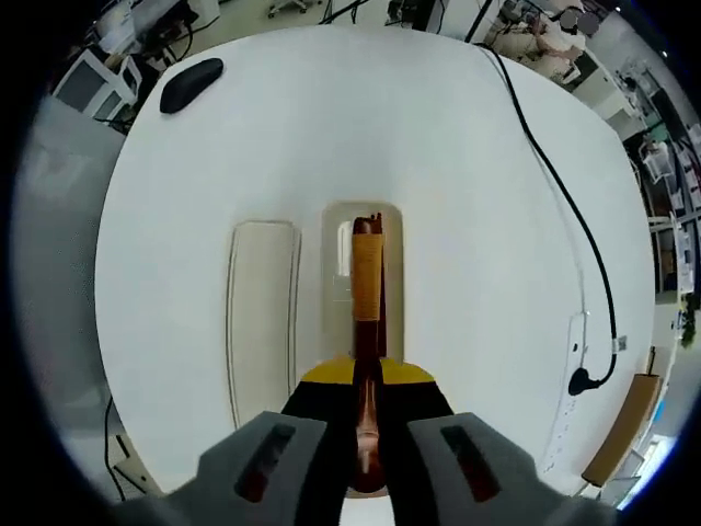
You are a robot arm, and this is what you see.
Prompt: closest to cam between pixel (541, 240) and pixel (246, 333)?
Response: pixel (246, 333)

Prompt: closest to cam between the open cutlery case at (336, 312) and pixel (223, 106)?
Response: the open cutlery case at (336, 312)

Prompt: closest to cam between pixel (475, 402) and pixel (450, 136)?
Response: pixel (475, 402)

